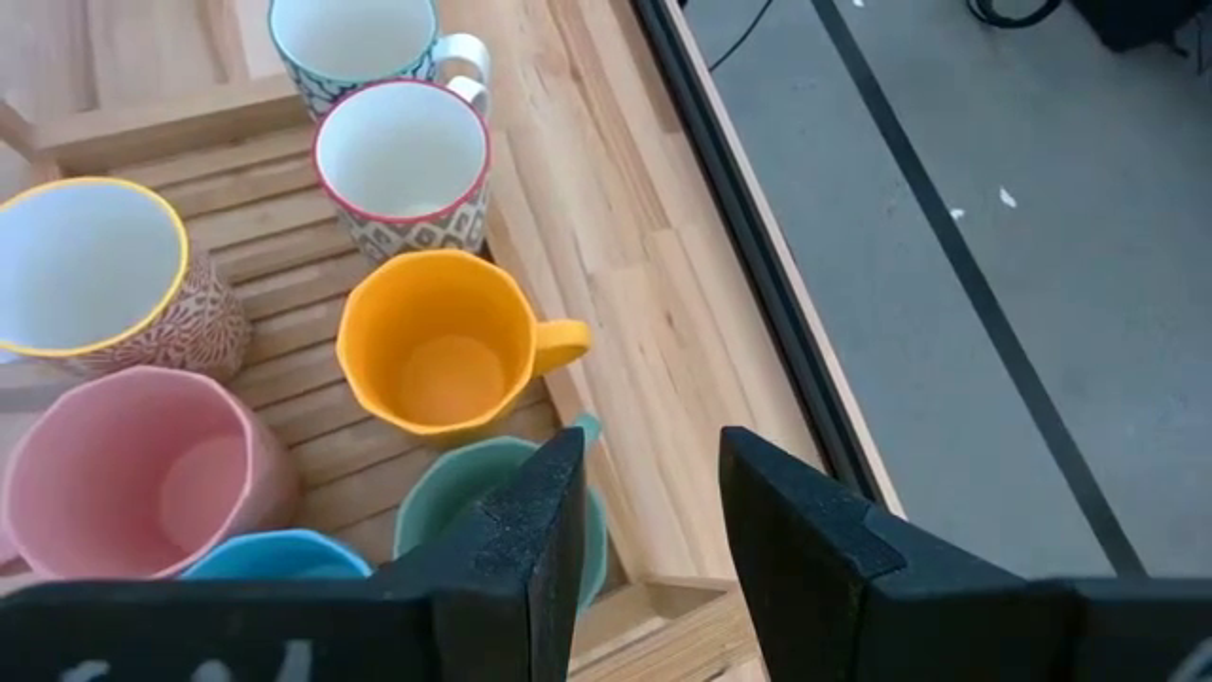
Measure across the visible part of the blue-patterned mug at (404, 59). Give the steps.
True span ≈ 10.6 cm
Endpoints: (283, 59), (489, 59)
Span in the image = 489 - 283 = 206 px
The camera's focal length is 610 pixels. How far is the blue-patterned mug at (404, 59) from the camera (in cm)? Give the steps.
Distance from the camera = focal length · true span / span in the image = 610 · 10.6 / 206 = 31.4 cm
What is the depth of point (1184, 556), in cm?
133.7
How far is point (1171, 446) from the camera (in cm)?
142.3
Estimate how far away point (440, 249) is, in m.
0.318
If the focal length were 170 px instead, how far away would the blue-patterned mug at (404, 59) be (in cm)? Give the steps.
Distance from the camera = focal length · true span / span in the image = 170 · 10.6 / 206 = 8.7 cm
